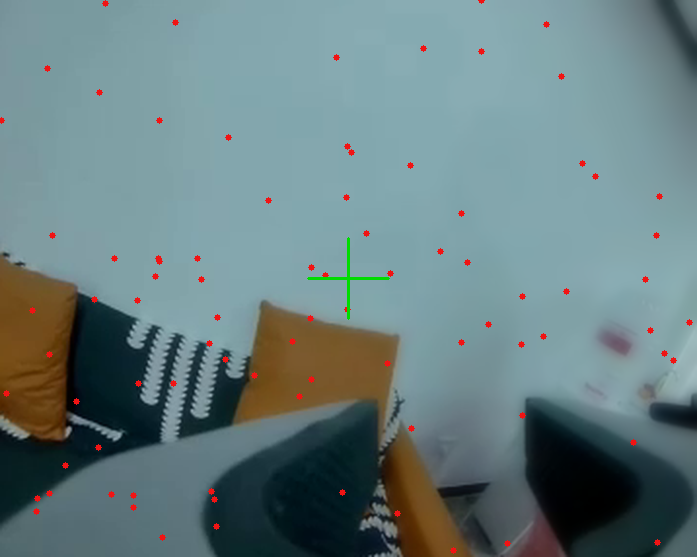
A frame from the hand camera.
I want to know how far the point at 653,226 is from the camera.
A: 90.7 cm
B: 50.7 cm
A
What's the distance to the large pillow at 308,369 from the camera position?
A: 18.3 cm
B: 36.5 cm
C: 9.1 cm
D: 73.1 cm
D
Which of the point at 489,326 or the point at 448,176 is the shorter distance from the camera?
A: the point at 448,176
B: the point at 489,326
A
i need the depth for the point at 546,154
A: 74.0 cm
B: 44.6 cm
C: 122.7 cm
A
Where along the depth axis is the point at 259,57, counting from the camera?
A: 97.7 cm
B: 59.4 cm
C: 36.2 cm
B
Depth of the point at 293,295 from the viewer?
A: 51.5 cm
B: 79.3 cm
B
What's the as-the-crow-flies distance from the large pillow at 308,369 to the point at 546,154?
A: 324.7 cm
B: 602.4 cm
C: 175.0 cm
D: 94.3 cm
D
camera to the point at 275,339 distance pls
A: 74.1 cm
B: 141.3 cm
A
